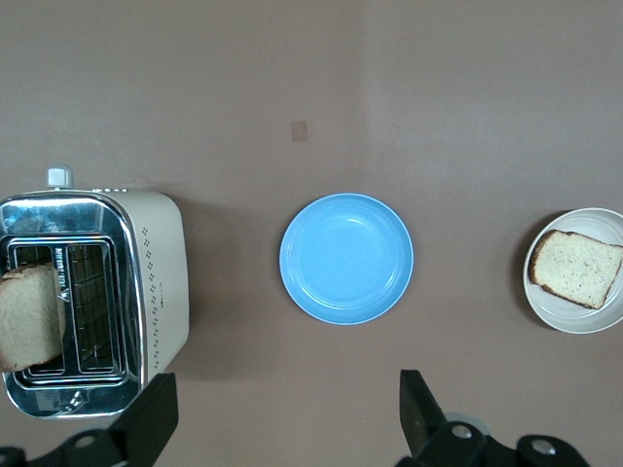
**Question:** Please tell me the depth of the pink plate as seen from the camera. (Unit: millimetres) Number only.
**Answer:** no pink plate in this image

